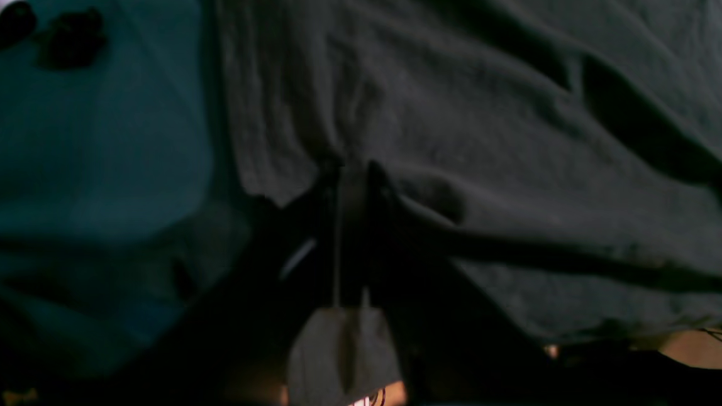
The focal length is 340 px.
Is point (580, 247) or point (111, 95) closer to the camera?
point (111, 95)

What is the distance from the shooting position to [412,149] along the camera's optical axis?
0.573ft

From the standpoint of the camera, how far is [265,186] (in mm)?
161

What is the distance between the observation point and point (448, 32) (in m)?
0.177

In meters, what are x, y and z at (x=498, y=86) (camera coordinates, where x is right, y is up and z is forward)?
(0.072, 0.061, 0.183)

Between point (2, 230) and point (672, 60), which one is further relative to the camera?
point (672, 60)

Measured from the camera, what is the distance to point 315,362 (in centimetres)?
16.3

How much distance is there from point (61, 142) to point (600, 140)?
0.271m

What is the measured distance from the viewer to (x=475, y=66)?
0.180 meters

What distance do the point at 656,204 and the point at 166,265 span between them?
0.271m

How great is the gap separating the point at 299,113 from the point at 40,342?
0.474 ft

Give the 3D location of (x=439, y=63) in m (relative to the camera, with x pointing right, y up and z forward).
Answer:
(0.040, 0.071, 0.177)

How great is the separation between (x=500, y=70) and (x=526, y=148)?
44mm

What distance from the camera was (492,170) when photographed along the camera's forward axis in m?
0.184

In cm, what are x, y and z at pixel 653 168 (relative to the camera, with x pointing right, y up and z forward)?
(17.4, 2.1, 20.7)

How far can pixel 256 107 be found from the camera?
0.160 m

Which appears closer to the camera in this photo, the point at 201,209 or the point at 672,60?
the point at 201,209

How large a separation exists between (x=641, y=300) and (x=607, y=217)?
5.4cm

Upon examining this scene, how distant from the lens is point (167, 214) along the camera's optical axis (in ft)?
0.508

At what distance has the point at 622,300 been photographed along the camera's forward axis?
195 mm

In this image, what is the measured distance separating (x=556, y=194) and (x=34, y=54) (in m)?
0.261
